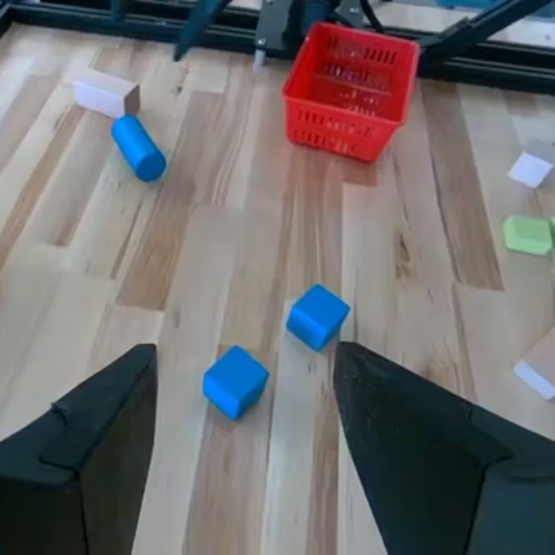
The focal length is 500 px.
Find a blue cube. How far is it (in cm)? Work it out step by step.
Pixel: (236, 378)
Edge pixels: (213, 403), (256, 361)
Size in pixels = √((256 − 213)² + (403 − 361)²) = 60 px
Physical size ≈ 3.9 cm
Depth = focal length × physical size ÷ size in pixels = 500 × 3.9 ÷ 60 = 32.5 cm
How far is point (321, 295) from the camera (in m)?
0.355
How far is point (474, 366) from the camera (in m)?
0.361
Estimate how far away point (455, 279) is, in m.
0.408
